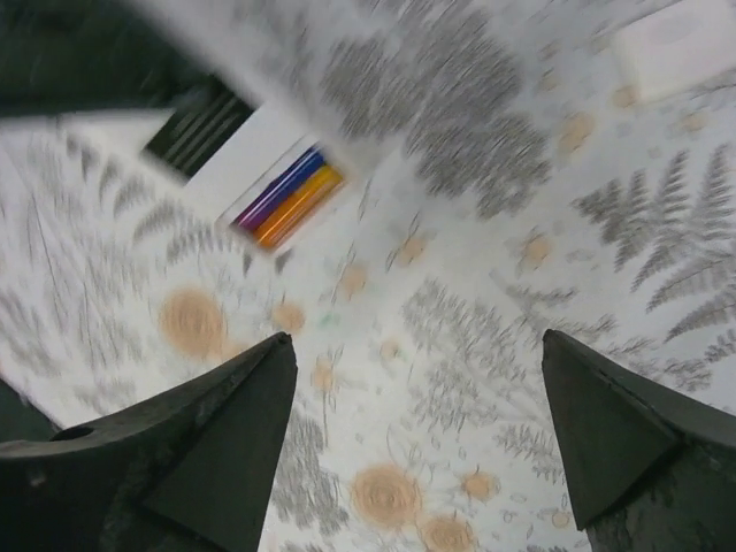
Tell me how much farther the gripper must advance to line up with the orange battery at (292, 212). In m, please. 0.059 m.
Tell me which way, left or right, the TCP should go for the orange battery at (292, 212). Left.
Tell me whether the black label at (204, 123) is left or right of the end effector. Left.
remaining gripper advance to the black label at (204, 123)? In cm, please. 5.3 cm.
